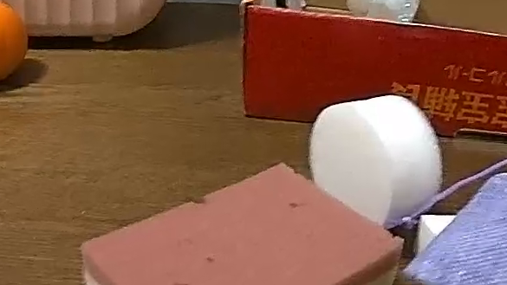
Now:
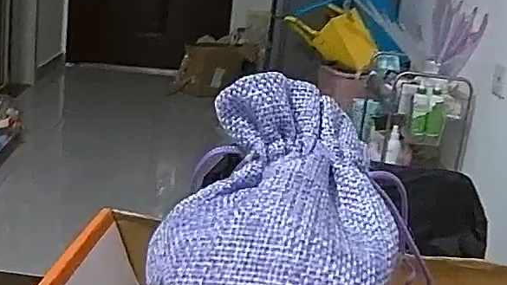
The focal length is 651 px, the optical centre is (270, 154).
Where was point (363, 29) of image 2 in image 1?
out of view
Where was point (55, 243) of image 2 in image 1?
hidden
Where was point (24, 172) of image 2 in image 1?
hidden
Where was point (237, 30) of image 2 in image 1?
out of view
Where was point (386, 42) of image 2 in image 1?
out of view
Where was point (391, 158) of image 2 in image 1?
out of view
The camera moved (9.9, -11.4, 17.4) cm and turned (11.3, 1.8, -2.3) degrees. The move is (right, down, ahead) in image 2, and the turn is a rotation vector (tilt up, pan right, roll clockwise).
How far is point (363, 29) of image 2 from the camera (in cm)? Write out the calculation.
In image 1: out of view, so can't triangulate
Depth ~ 244.2 cm
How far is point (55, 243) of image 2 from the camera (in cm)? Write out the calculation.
In image 1: hidden, so can't triangulate
Depth ~ 204.0 cm
